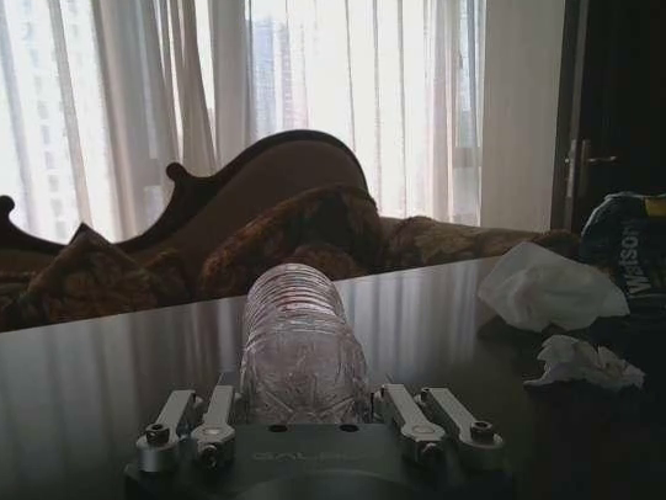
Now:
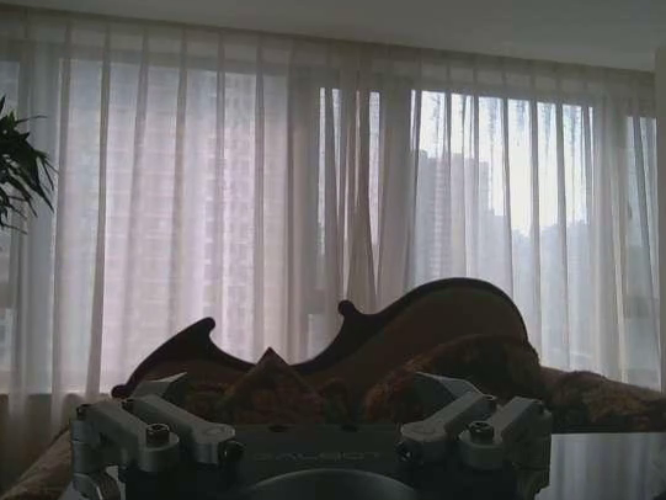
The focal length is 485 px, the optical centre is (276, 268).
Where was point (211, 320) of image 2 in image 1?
[8, 199]
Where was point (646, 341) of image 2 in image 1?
[469, 188]
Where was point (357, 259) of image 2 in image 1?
[191, 118]
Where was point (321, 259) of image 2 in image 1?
[149, 119]
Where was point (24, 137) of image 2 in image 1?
out of view
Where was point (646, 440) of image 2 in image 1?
[474, 267]
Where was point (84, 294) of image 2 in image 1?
out of view
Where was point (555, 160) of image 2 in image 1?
[394, 2]
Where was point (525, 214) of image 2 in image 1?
[365, 63]
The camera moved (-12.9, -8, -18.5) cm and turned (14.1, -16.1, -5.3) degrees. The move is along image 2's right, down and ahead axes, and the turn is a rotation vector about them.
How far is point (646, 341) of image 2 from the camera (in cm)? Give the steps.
Same point in image 1: (469, 188)
Lens distortion: too large to triangulate
Depth by eye ≈ 280.4 cm
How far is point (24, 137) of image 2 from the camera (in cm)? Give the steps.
Same point in image 1: out of view, so can't triangulate
Depth by eye ≈ 173.4 cm
